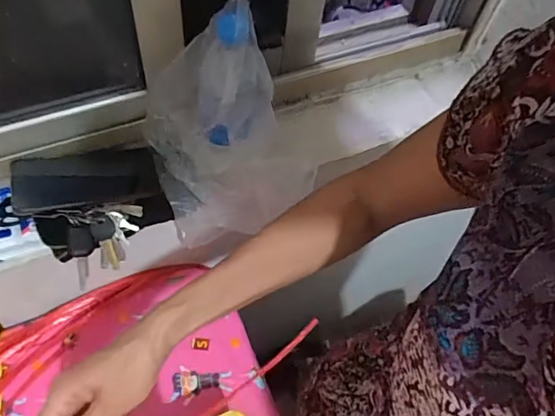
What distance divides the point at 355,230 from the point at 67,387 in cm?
26.9

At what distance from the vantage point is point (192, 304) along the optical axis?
0.408m

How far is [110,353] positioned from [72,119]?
0.997 ft

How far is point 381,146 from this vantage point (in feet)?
2.252

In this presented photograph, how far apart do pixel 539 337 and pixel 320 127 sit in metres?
0.494

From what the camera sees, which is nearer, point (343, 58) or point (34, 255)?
point (34, 255)

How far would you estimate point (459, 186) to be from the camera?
35.1cm

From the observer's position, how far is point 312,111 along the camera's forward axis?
27.32 inches

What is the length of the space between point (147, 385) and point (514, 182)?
11.52 inches

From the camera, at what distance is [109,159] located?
0.627 m

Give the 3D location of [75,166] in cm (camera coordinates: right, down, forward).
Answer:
(-26.2, -5.4, 61.8)

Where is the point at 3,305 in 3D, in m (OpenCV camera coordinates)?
(-0.362, 0.129, 0.627)

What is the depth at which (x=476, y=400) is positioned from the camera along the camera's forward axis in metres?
0.254

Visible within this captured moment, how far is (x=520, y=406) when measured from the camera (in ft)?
0.773

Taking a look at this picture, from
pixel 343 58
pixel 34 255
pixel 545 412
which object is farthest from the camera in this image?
pixel 343 58

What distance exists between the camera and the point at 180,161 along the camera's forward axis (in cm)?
57.6

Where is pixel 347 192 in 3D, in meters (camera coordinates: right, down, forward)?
(0.061, -0.014, 0.448)

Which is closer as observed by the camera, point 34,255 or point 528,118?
point 528,118

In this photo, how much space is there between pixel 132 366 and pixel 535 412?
27.0cm

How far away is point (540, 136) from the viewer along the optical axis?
9.55 inches

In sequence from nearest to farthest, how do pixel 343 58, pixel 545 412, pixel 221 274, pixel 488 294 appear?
pixel 545 412 → pixel 488 294 → pixel 221 274 → pixel 343 58

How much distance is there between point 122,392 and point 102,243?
23.2 centimetres

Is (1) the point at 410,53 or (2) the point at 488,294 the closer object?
(2) the point at 488,294
